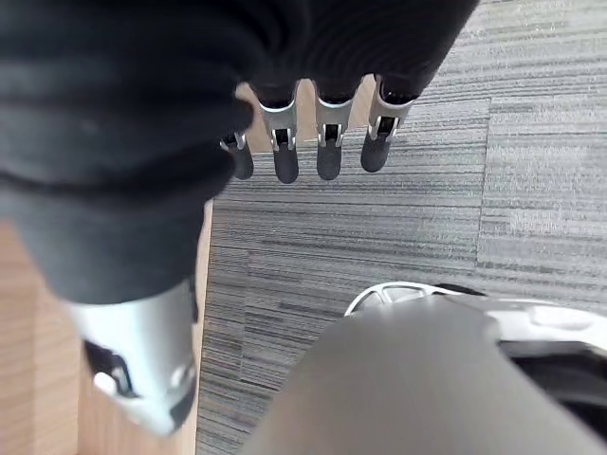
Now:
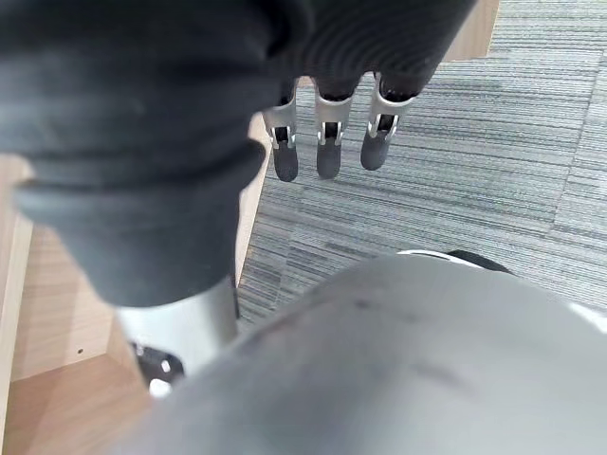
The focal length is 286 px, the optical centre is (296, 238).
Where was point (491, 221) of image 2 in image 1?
[422, 265]
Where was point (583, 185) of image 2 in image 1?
[496, 223]
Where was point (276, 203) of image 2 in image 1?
[225, 270]
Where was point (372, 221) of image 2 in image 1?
[317, 277]
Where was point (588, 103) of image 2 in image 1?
[485, 148]
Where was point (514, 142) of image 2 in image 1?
[428, 191]
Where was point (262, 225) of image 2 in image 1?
[215, 294]
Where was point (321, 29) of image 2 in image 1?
on the gripper
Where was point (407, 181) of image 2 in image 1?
[342, 236]
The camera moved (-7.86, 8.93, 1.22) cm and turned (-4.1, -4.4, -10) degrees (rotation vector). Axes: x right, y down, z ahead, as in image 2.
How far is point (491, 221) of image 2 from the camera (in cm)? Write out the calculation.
Same point in image 1: (422, 265)
Lens distortion: small
With the camera's turn undone = (422, 265) rotated by (4.1, 4.4, 10) degrees = (443, 269)
Disparity in x = 443 − 491 = -48 px
Pixels from centre = 443 − 296 = 147 px
Depth = (focal length × move right − pixels from centre × move ahead) ÷ disparity = (286 × (-7.86) − 147 × 1.22) ÷ (-48) = (-2247.96 − 179.34) ÷ (-48) = -2427.3 ÷ (-48) = 50.6 cm
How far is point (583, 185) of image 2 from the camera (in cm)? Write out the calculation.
Same point in image 1: (496, 223)
Lens distortion: small
With the camera's turn undone = (496, 223) rotated by (4.1, 4.4, 10) degrees = (532, 240)
Disparity in y = 240 − 185 = 55 px
Pixels from centre = 240 − 238 = 2 px
Depth = (focal length × move down − pixels from centre × move ahead) ÷ disparity = (286 × 8.93 − 2 × 1.22) ÷ 55 = (2553.98 − 2.44) ÷ 55 = 2551.54 ÷ 55 = 46.4 cm
